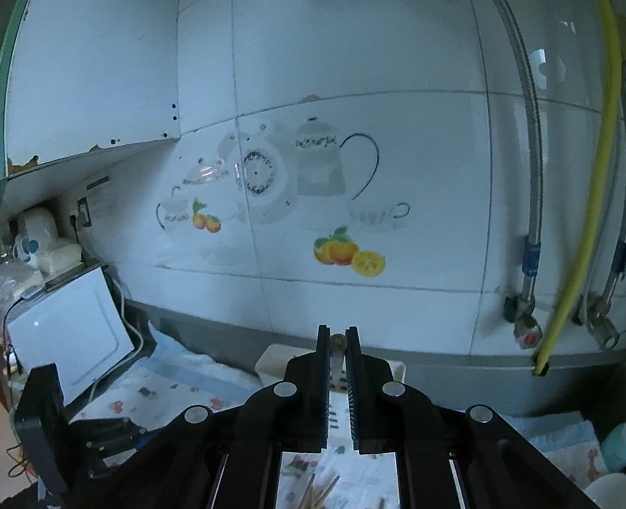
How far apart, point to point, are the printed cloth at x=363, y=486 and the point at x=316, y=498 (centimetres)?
6.6
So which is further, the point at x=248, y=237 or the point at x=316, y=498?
point at x=248, y=237
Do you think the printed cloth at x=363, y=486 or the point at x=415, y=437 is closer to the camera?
point at x=415, y=437
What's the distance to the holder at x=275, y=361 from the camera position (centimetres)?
39.9
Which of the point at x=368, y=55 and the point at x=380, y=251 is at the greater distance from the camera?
point at x=380, y=251
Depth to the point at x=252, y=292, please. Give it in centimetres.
47.3
